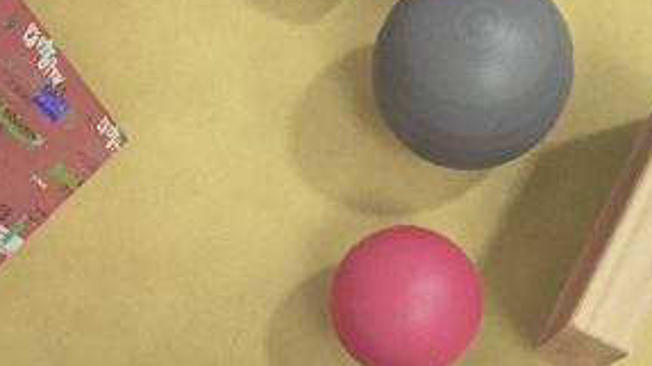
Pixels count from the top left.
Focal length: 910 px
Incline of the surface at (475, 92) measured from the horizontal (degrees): 36
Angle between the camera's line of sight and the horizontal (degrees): 72
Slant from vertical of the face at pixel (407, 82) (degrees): 39
